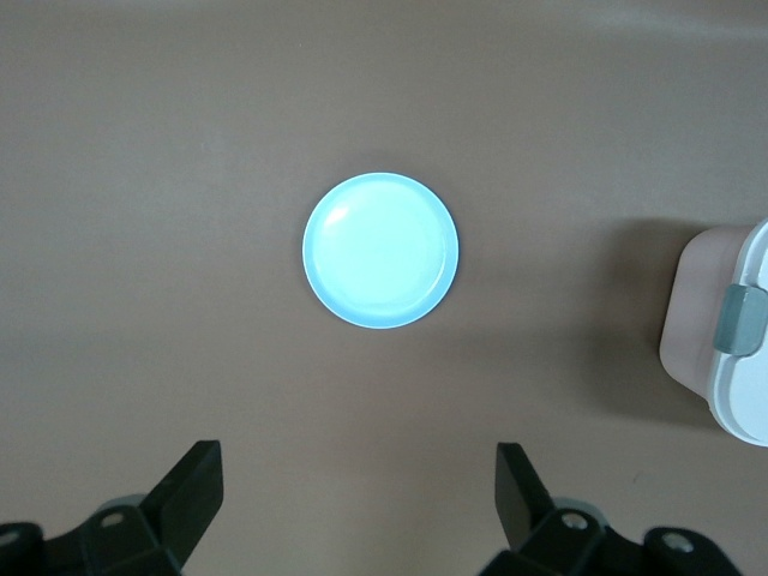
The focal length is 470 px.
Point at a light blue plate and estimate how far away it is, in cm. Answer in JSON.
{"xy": [381, 251], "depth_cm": 57.0}
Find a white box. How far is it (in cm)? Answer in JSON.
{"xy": [736, 360], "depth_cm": 43.6}
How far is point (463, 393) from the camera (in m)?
0.600
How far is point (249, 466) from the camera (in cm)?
61.2
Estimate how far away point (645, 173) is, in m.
0.564
